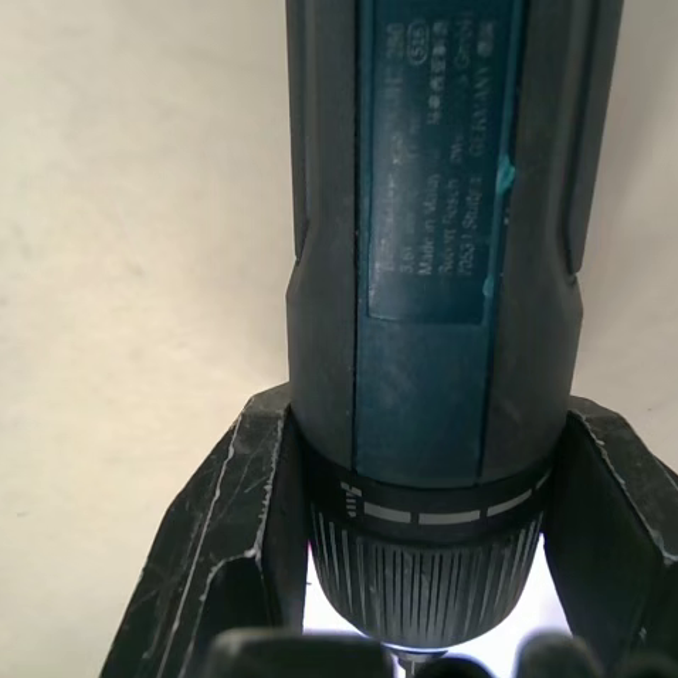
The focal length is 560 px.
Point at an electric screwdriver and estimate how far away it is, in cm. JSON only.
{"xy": [447, 117], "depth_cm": 5.6}
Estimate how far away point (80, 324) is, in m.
0.104
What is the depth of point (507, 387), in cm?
6.6
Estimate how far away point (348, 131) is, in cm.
5.9
